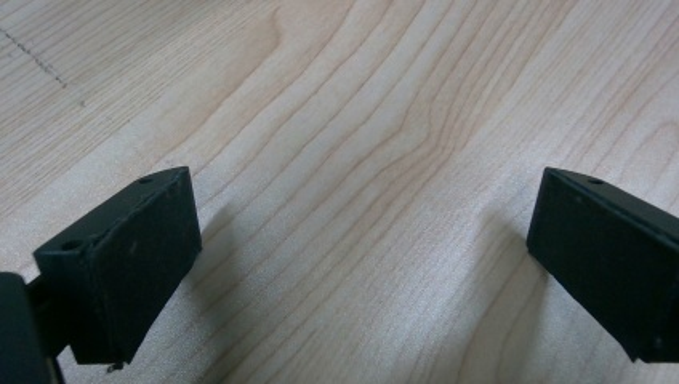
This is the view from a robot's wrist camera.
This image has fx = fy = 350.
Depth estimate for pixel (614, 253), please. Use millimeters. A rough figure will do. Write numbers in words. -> Sixty-three millimetres.
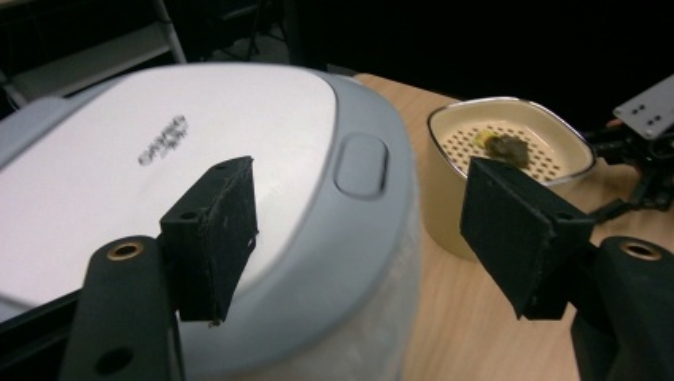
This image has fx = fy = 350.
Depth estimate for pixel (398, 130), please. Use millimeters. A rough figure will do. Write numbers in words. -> One hundred seventy-one millimetres.
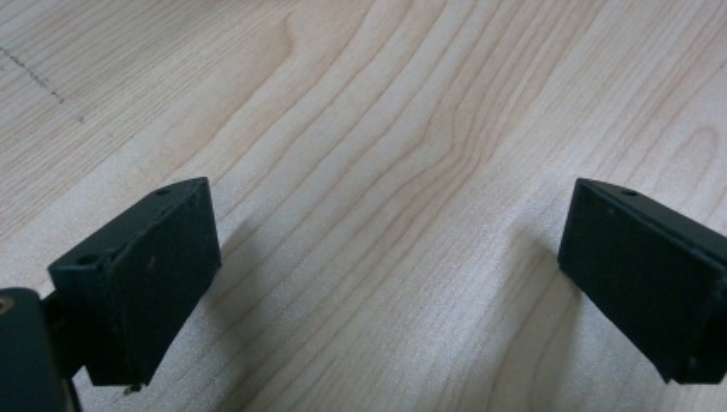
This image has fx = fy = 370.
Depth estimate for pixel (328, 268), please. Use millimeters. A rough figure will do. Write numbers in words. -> Ninety-eight millimetres.
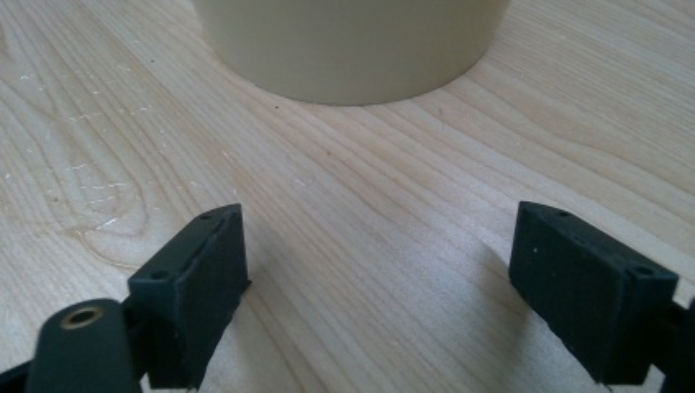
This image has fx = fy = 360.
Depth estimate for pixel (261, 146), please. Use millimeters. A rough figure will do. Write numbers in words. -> One hundred twenty-six millimetres.
